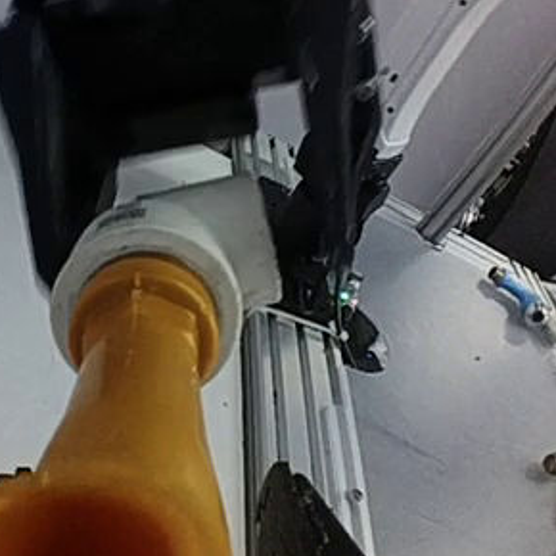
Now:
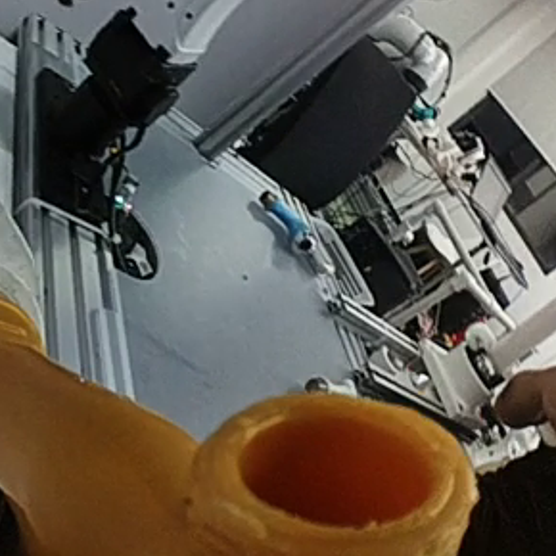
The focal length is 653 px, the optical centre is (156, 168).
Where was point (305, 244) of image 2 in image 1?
[538, 316]
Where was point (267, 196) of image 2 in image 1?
[495, 271]
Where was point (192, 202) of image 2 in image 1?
[420, 288]
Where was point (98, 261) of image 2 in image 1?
[327, 359]
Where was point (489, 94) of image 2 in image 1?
out of view
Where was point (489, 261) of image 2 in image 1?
out of view
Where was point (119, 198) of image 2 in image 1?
[345, 295]
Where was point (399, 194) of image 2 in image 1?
out of view
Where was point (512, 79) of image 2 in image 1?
out of view
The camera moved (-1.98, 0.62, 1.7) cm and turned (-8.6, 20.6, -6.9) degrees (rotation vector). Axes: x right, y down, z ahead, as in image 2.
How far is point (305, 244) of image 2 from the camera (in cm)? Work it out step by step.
In image 1: (538, 316)
Lens distortion: too large to triangulate
Depth by eye ≈ 91.2 cm
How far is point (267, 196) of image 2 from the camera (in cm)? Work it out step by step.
In image 1: (495, 271)
Lens distortion: too large to triangulate
Depth by eye ≈ 92.7 cm
